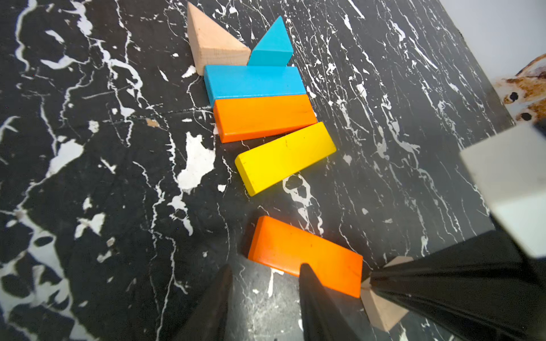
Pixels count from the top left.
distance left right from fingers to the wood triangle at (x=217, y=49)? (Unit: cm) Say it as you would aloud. four centimetres left
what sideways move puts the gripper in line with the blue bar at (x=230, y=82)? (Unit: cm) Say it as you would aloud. three centimetres left
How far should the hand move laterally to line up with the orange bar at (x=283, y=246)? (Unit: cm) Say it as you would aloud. one centimetre right
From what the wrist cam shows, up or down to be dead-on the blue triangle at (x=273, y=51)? up
